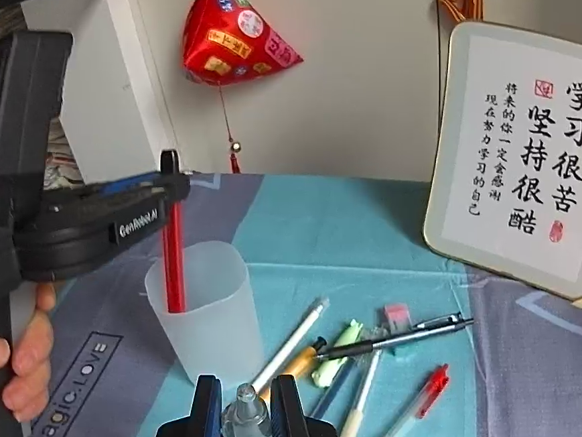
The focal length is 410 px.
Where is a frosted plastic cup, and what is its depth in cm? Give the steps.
Location: (215, 338)
Edge pixels: (166, 335), (253, 300)
Apparent size = sqrt((253 - 166)**2 + (335 - 300)**2) = 94 px
Real size ~ 6.4 cm
Distance from the camera = focal length * real size / apparent size = 410 * 6.4 / 94 = 27.9 cm
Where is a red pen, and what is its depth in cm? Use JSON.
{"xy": [435, 383], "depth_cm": 27.9}
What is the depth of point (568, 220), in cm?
29.0
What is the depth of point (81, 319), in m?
0.408
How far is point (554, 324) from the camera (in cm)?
29.4
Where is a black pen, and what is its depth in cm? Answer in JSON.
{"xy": [450, 323], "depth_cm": 30.5}
